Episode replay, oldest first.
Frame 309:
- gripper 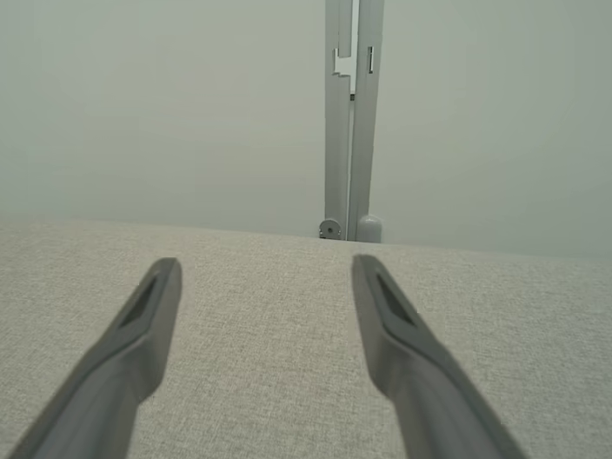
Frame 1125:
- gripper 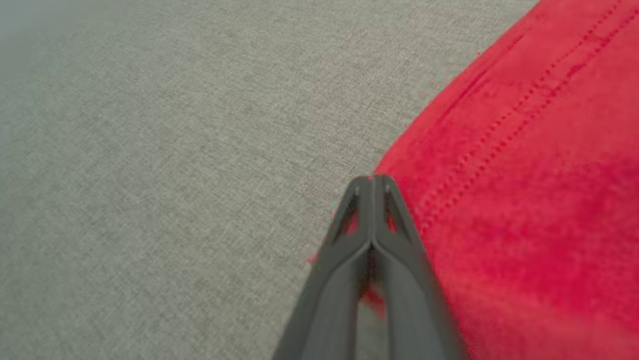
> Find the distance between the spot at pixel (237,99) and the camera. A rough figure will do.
Roughly 19 centimetres.
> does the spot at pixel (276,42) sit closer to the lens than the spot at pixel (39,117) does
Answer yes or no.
yes
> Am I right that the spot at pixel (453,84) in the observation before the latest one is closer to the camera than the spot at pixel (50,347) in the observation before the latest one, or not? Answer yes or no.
no
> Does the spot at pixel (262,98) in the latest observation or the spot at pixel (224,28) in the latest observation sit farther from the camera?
That's the spot at pixel (224,28) in the latest observation.
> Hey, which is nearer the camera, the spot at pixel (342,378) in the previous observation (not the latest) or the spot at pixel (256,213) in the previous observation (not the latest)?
the spot at pixel (342,378) in the previous observation (not the latest)
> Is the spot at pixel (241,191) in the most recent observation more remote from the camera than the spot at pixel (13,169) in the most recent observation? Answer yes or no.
no
